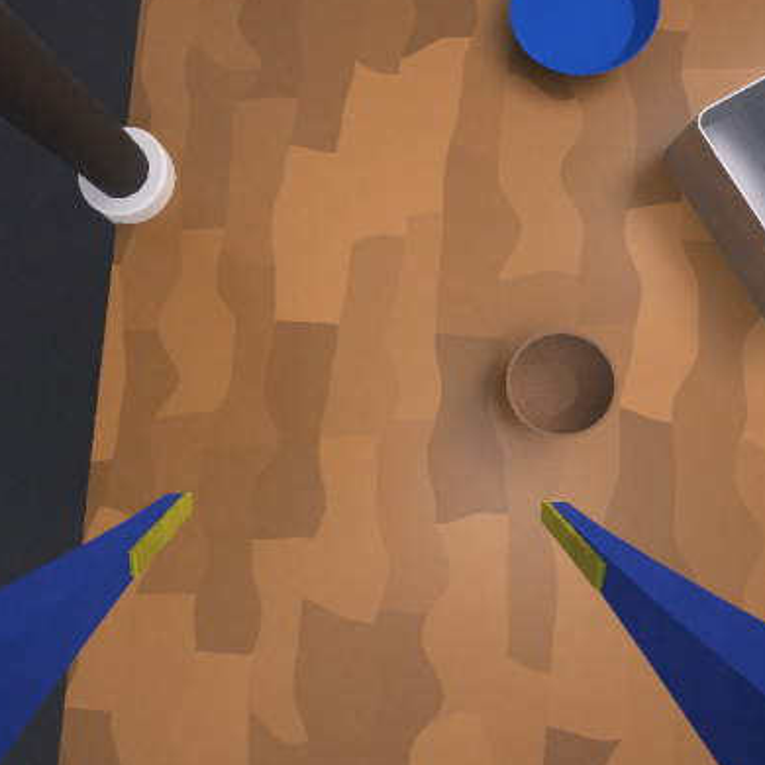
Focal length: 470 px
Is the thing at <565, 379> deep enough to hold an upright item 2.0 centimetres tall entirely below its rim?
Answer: yes
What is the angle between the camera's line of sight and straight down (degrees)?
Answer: 6
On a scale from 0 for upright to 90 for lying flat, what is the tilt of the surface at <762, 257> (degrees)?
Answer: 0
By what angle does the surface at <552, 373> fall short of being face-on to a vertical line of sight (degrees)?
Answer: 0
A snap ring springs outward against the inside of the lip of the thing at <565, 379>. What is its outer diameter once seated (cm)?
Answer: 8.3
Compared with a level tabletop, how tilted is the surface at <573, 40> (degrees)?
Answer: 0
